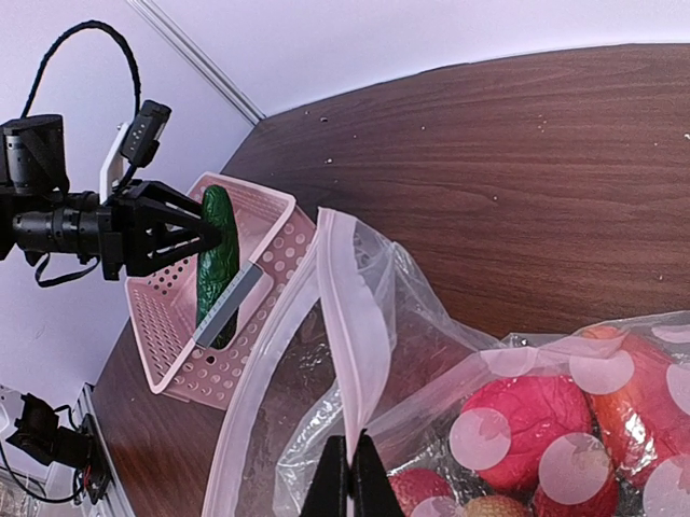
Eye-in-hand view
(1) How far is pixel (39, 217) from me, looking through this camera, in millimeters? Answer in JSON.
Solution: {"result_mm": 238}
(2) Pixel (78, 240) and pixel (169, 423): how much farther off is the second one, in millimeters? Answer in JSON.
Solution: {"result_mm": 112}
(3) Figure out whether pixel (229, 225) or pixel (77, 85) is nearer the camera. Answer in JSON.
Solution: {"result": "pixel (229, 225)"}
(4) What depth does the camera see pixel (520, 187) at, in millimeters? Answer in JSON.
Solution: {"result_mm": 274}
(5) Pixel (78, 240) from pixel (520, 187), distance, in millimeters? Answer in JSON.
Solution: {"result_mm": 377}
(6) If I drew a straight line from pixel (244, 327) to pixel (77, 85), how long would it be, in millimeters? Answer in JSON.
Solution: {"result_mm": 651}
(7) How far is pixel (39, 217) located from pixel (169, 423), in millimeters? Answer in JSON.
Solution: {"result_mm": 273}
